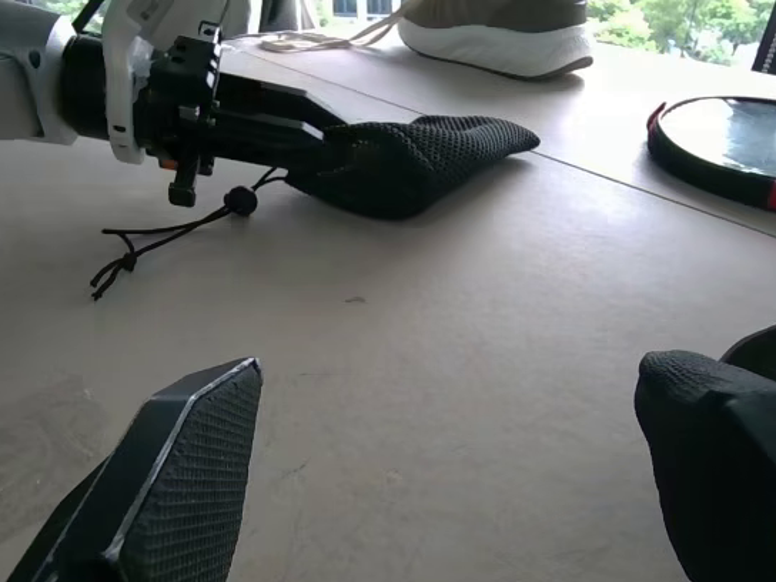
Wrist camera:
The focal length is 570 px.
width of the fabric at (384, 170) in scene: 5.0 cm
real length of the fabric at (384, 170): 13.8 cm
